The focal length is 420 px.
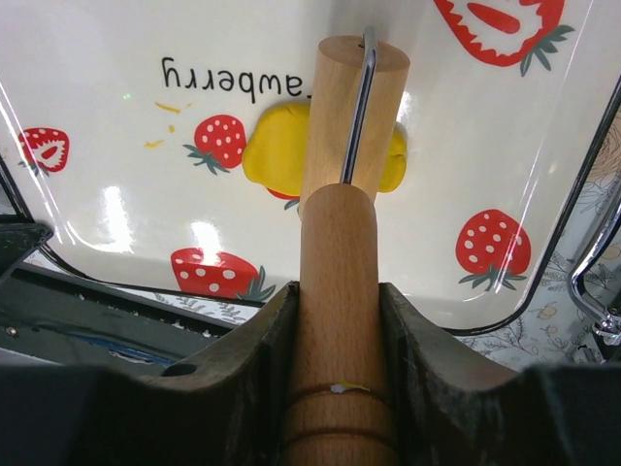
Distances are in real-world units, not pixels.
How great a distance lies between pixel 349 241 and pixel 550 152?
0.14 metres

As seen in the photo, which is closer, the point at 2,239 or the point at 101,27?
the point at 101,27

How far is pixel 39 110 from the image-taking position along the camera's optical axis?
26.8cm

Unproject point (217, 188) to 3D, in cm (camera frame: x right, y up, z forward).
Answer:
(-5.9, 2.9, 27.7)

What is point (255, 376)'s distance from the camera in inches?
3.21

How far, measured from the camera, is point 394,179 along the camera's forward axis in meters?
0.24

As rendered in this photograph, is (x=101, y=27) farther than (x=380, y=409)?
Yes

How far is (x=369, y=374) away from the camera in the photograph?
10.7cm

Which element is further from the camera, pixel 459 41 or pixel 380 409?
pixel 459 41

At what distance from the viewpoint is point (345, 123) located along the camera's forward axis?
173 mm

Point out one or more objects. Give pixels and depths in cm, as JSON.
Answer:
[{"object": "dough", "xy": [277, 150], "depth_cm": 24.5}, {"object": "handle", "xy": [339, 282], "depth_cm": 12.8}, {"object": "roller", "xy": [358, 108], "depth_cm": 16.3}]

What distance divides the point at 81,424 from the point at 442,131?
0.720 feet

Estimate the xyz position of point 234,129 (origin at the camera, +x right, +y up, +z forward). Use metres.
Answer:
(-0.044, 0.060, 0.248)

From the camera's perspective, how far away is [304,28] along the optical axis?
0.21 m

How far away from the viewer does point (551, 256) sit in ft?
0.80

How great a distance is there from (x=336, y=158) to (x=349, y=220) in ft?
0.14

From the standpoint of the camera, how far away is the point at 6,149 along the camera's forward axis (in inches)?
11.24

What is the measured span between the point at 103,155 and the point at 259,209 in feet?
0.34
